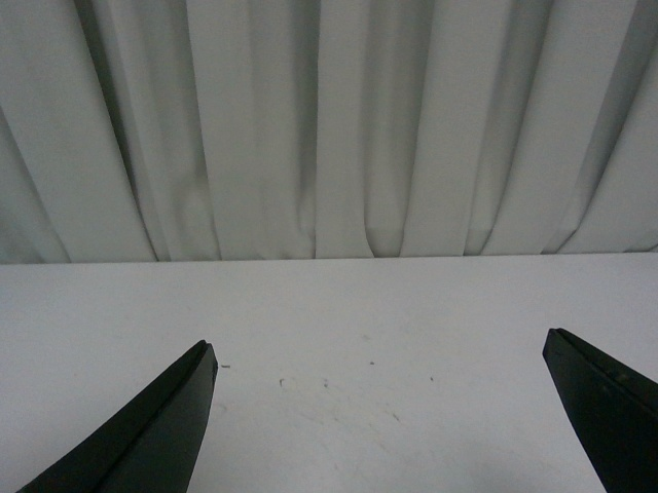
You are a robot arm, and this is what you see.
Estimate the camera's range to the spot at pixel [154, 135].
A. 46cm
B. 89cm
A.
Give me the depth of the spot at pixel [356, 227].
A. 53cm
B. 26cm
C. 109cm
D. 225cm
A.
Say which is nearer to the lens: the spot at pixel [398, 31] or the spot at pixel [238, 311].
A. the spot at pixel [238, 311]
B. the spot at pixel [398, 31]
B.
Next: depth of the spot at pixel [443, 180] minus depth of the spot at pixel [349, 59].
A. 8cm
B. 13cm
C. 5cm
A.
What distance separates the spot at pixel [154, 135] from the spot at pixel [238, 311]?
A. 16cm
B. 11cm
C. 23cm
C.
